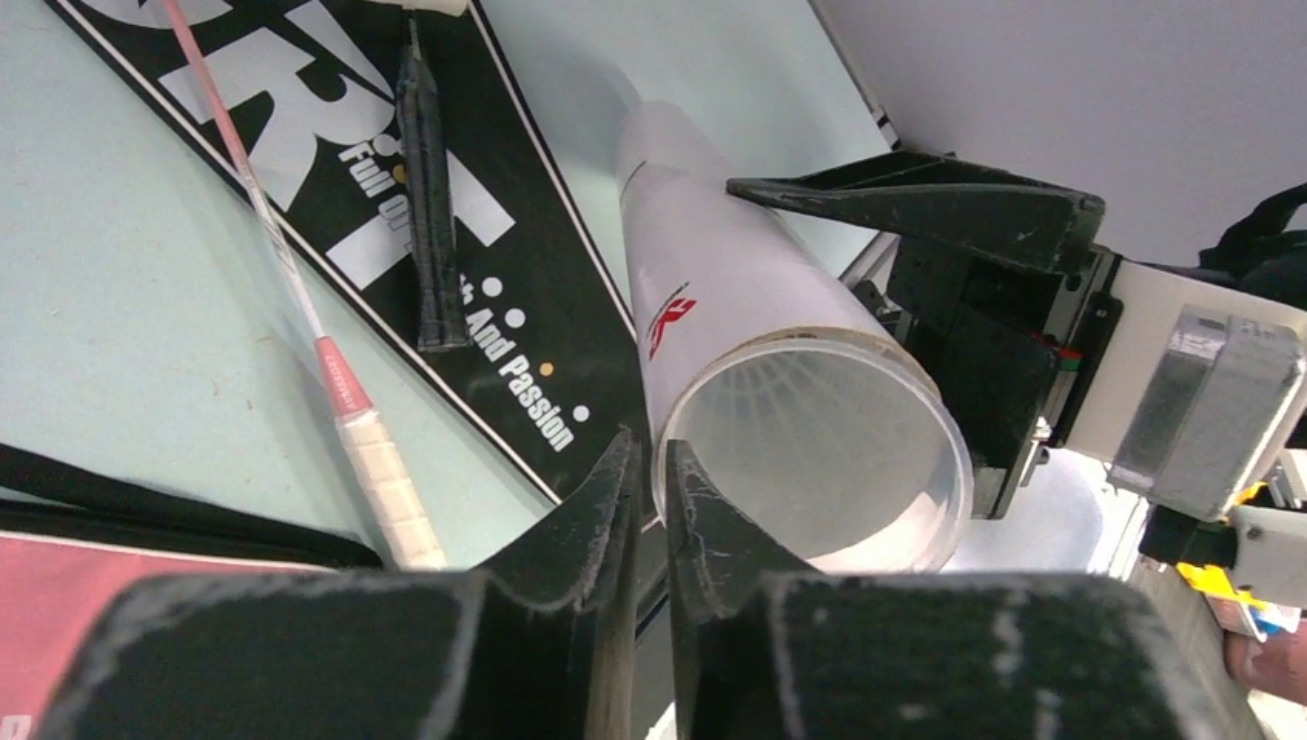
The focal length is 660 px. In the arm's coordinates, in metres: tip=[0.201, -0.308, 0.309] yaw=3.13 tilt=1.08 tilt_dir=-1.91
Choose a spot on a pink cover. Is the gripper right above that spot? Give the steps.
Pink cover: at (65, 577)
Spot straight below the gripper: (400, 447)
Error right in the image ≈ -0.150 m
Error up in the image ≈ -0.061 m
Image right, in the arm's axes = (cos(yaw), sin(yaw)) = (cos(3.13), sin(3.13)) = (-1.000, 0.012)
Image up, in the arm's axes = (-sin(yaw), cos(yaw)) = (-0.012, -1.000)
Move = error right · image right + error up · image up = -0.150 · (-1.000, 0.012) + (-0.061) · (-0.012, -1.000) = (0.151, 0.059) m
New position = tip + move = (0.201, -0.308) + (0.151, 0.059) = (0.352, -0.249) m
Distance to move = √(0.151² + 0.059²) = 0.162 m
Lined up (within 0.02 m)? 0.162 ≥ 0.02, so no
